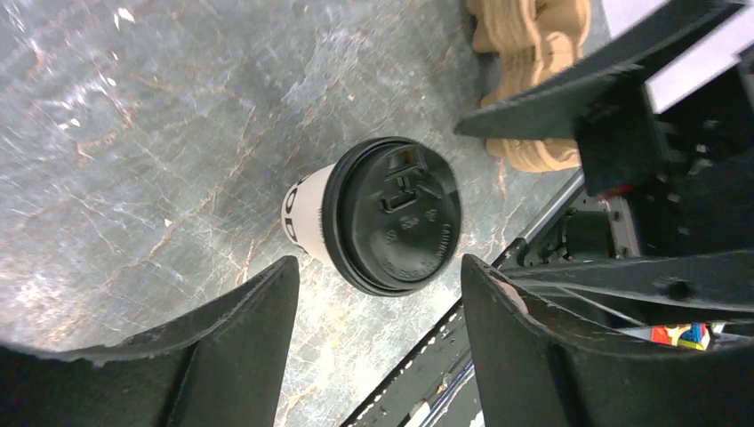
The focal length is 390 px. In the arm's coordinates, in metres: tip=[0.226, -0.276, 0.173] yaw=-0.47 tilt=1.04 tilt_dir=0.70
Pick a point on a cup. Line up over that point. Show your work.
Cup: at (370, 213)
Where the gripper would land: (262, 248)
Error right in the image ≈ 0.020 m
Error up in the image ≈ 0.021 m
Image right, in the arm's axes = (cos(yaw), sin(yaw)) = (cos(-0.47), sin(-0.47)) = (0.892, -0.453)
Image up, in the arm's axes = (-sin(yaw), cos(yaw)) = (0.453, 0.892)
Move = error right * image right + error up * image up = 0.020 * (0.892, -0.453) + 0.021 * (0.453, 0.892) = (0.027, 0.010) m
Goal = tip + move = (0.226, -0.276) + (0.027, 0.010) = (0.253, -0.266) m
Distance to move = sqrt(0.027^2 + 0.010^2) = 0.029 m
Already lined up (within 0.02 m)? 0.029 >= 0.02, so no
